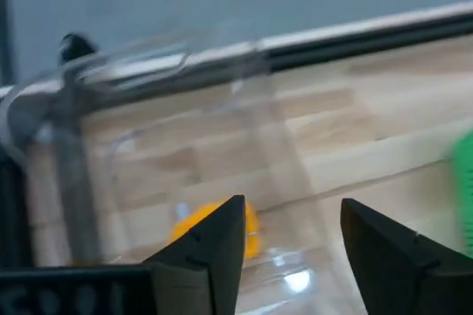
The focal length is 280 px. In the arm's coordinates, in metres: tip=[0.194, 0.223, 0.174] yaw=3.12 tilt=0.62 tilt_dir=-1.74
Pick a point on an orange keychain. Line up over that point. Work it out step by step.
Orange keychain: pixel (252, 239)
Going straight down, the gripper lands at: (264, 226)
Offset right in the image ≈ -0.011 m
Offset up in the image ≈ -0.011 m
Image right, in the arm's axes = (cos(yaw), sin(yaw)) = (cos(3.12), sin(3.12)) = (-1.000, 0.022)
Image up, in the arm's axes = (-sin(yaw), cos(yaw)) = (-0.022, -1.000)
Move = offset right × image right + offset up × image up = -0.011 × (-1.000, 0.022) + (-0.011) × (-0.022, -1.000) = (0.011, 0.011) m
Target = tip + move = (0.194, 0.223) + (0.011, 0.011) = (0.205, 0.234) m
Distance to move = √(0.011² + 0.011²) = 0.016 m
Lined up already (within 0.02 m)? 0.016 < 0.02, so yes
